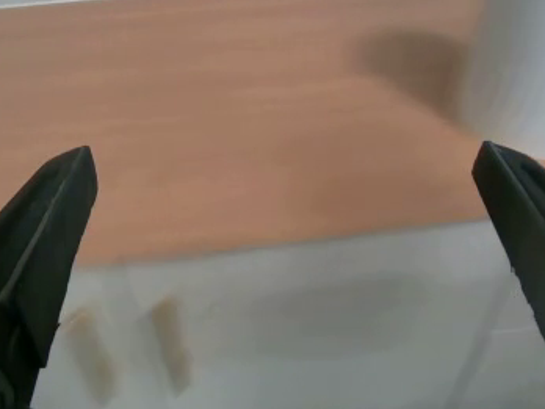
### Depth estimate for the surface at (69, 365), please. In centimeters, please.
50.2 centimeters or so.

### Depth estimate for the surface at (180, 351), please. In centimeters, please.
52.3 centimeters or so.

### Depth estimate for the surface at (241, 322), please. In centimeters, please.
49.9 centimeters or so.

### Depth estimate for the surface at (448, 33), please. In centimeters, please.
70.0 centimeters or so.

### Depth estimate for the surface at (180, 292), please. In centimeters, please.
43.9 centimeters or so.

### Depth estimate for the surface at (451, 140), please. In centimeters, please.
50.9 centimeters or so.

